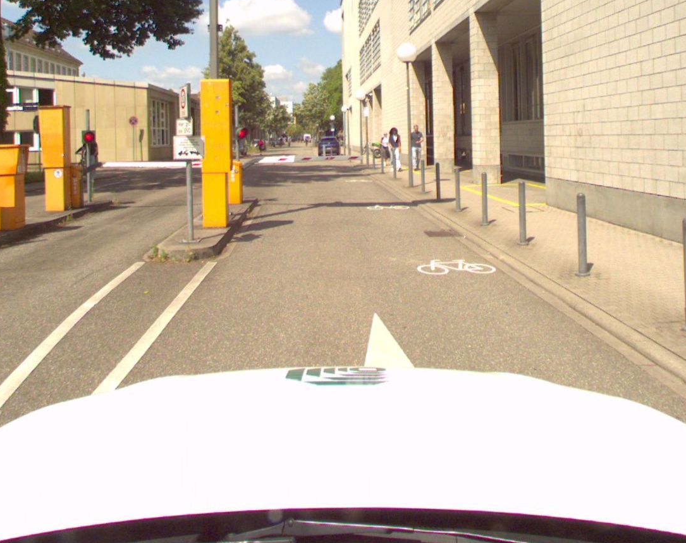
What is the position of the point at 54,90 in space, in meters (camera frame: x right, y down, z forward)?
(-17.58, -10.71, 35.43)

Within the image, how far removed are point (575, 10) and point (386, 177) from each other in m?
11.5

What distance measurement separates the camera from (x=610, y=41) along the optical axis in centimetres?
898

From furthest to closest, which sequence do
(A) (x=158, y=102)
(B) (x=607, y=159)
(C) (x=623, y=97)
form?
(A) (x=158, y=102)
(B) (x=607, y=159)
(C) (x=623, y=97)

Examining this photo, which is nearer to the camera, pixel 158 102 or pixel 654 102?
pixel 654 102

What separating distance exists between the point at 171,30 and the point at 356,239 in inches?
689

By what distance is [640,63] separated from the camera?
324 inches

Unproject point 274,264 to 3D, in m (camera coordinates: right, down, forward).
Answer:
(-0.81, -0.10, 7.41)

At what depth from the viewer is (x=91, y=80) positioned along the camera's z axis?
117 ft

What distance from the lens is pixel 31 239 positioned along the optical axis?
956 cm

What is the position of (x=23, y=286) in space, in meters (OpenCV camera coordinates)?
(-3.29, 0.13, 6.40)

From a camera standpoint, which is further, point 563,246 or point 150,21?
point 150,21

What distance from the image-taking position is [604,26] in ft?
29.8

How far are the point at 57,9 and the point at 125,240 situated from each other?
18.4 metres

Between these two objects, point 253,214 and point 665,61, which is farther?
point 253,214

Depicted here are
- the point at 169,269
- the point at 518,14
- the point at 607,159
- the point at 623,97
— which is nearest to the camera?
the point at 169,269

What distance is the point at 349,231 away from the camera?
9732mm

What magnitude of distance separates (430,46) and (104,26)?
1321 centimetres

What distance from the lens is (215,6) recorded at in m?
9.68

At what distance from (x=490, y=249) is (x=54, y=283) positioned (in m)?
5.21

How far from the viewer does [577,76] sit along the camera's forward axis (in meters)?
10.2

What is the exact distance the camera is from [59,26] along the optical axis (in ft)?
76.3

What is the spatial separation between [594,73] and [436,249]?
4210mm
